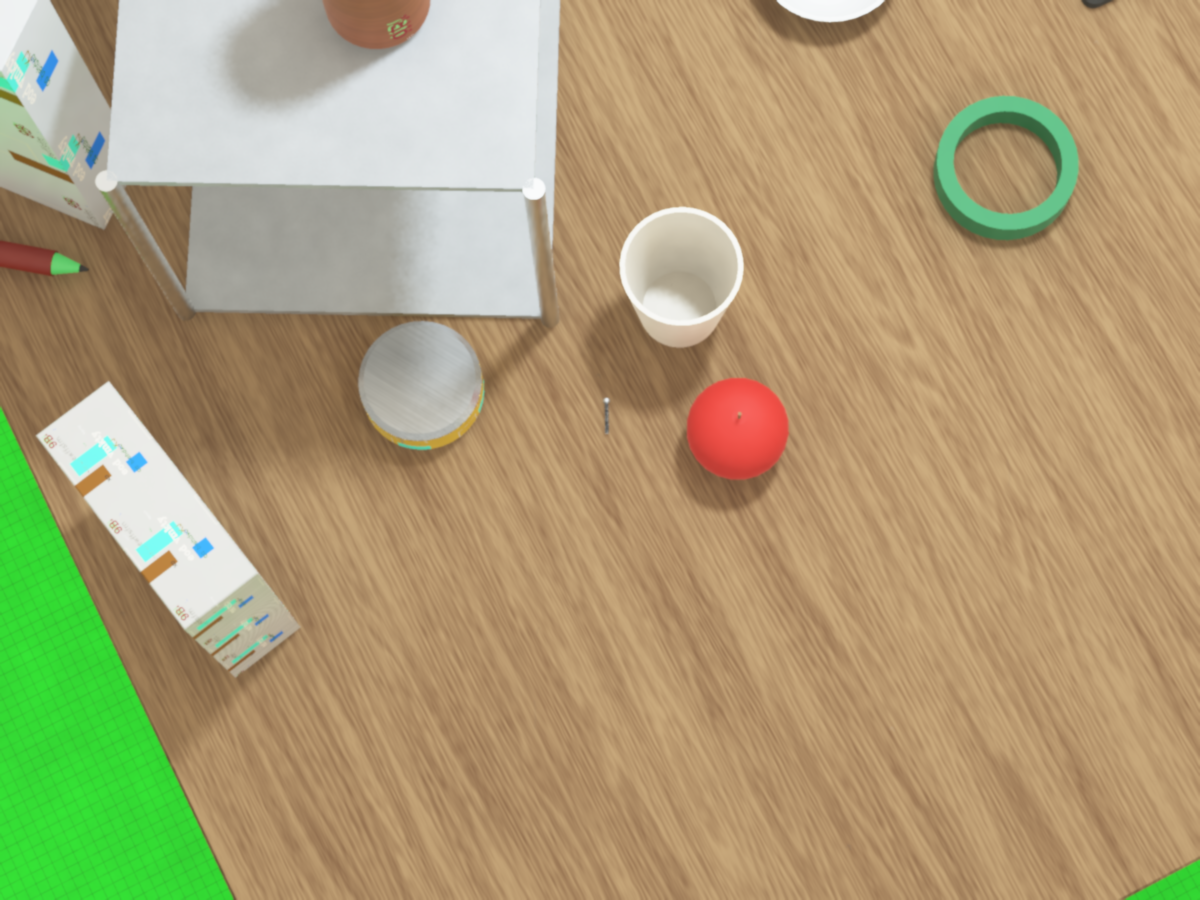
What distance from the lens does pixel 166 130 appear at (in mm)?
1567

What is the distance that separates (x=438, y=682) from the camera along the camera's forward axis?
176.9cm

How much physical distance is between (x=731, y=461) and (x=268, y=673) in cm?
34.7

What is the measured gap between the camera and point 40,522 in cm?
242.5

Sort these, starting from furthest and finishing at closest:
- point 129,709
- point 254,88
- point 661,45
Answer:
1. point 129,709
2. point 661,45
3. point 254,88

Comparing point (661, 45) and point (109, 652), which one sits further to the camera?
point (109, 652)

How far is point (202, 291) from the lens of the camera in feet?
5.999

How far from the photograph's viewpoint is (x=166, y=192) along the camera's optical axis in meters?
1.853

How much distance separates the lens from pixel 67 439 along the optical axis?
1.602 meters

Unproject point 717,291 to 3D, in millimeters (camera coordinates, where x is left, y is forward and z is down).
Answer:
(-82, 1812, -110)

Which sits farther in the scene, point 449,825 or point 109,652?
point 109,652

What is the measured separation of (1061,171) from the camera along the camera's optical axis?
71.67 inches

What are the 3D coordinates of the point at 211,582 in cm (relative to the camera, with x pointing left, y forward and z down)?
(23.6, 158.0, 8.1)

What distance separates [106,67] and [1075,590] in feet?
2.567

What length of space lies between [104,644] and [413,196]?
737 mm

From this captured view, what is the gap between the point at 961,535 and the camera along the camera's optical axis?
178.7 centimetres

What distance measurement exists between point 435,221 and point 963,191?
1.219 feet
